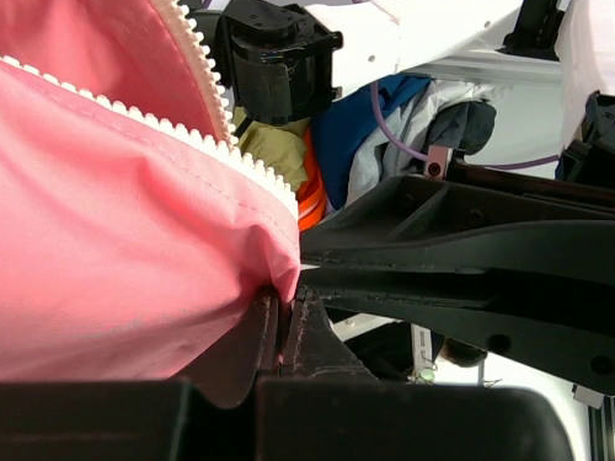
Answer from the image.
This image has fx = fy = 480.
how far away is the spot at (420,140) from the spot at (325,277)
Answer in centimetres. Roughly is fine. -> 58 centimetres
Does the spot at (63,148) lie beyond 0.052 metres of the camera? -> Yep
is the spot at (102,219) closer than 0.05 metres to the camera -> Nope
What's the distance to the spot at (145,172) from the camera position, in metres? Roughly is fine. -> 0.11 metres
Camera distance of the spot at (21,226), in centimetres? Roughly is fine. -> 11 centimetres
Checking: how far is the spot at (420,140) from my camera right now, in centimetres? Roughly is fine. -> 69 centimetres
